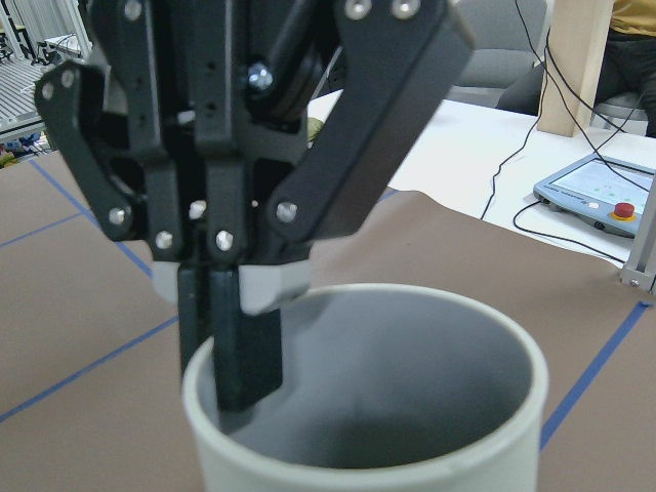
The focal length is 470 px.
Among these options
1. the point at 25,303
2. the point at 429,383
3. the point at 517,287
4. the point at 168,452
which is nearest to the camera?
the point at 429,383

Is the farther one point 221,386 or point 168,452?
point 168,452

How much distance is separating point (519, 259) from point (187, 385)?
0.570 metres

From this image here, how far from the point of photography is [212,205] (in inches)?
5.35

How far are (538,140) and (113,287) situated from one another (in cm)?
100.2

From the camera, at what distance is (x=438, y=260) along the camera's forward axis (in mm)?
636

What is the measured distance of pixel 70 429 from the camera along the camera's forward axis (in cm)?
46.8

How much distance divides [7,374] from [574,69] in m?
1.216

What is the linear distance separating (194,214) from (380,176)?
5.9 cm

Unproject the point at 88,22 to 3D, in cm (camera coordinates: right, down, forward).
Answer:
(-7.9, -7.3, 15.5)

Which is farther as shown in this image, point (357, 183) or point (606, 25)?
point (606, 25)

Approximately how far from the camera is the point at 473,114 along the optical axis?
1.358m

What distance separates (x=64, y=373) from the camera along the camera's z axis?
21.06 inches

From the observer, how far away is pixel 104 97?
0.160 metres

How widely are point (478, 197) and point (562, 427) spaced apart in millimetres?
621

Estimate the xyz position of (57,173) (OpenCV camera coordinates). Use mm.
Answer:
(-597, -156, 1041)

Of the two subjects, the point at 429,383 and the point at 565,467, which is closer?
the point at 429,383

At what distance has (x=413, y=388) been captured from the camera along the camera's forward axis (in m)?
0.149

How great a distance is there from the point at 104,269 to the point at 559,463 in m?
0.630

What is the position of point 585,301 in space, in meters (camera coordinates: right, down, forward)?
(0.293, 0.066, 0.541)

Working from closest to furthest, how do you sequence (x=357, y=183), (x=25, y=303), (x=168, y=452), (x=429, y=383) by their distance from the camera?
(x=357, y=183), (x=429, y=383), (x=168, y=452), (x=25, y=303)

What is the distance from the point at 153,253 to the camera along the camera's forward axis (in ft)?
0.490

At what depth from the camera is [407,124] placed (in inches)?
4.94
